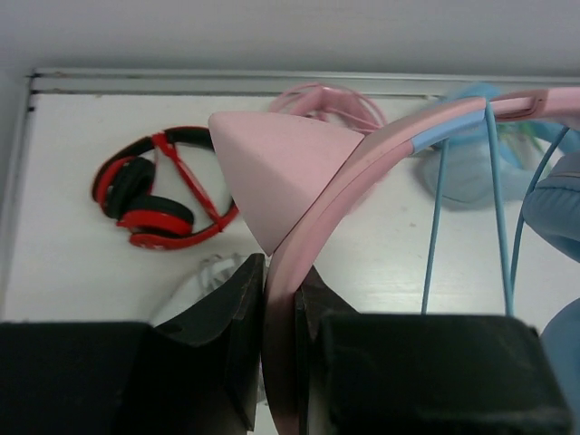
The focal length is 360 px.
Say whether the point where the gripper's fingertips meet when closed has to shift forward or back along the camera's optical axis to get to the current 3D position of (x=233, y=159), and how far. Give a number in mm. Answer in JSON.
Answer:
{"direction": "back", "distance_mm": 21}

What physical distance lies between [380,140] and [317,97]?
438mm

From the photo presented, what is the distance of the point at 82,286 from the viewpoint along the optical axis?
0.480m

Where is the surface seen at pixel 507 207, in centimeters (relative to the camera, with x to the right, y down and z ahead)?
(32.8, -2.2, 53.6)

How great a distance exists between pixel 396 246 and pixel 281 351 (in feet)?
1.429

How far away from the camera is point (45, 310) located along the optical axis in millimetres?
471

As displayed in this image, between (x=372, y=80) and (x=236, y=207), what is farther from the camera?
(x=372, y=80)

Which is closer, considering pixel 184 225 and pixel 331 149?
pixel 331 149

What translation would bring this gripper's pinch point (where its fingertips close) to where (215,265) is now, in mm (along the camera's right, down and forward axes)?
(-86, 36, 273)

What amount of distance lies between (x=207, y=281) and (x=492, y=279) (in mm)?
403

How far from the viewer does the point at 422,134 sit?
101mm

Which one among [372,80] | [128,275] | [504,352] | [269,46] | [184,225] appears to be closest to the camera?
[504,352]

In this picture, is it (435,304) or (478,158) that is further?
(435,304)

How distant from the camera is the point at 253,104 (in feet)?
1.810

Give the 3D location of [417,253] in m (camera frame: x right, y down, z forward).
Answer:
(0.181, 0.045, 0.514)

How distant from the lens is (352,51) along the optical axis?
0.563 meters

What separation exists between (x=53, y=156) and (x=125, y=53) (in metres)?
0.196

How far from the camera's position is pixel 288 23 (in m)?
0.510

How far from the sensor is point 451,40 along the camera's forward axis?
54.1 centimetres

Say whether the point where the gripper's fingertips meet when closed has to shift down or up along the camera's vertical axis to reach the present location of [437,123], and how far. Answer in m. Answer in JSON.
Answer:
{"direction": "up", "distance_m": 0.044}

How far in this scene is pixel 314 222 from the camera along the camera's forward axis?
0.355 feet

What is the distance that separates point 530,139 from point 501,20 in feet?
0.579

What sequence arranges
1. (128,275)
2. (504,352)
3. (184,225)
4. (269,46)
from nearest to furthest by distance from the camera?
1. (504,352)
2. (184,225)
3. (128,275)
4. (269,46)

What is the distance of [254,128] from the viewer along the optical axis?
0.414 ft

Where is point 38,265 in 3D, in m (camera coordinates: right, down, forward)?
(-0.350, 0.060, 0.482)

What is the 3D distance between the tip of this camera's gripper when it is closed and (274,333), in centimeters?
4.6
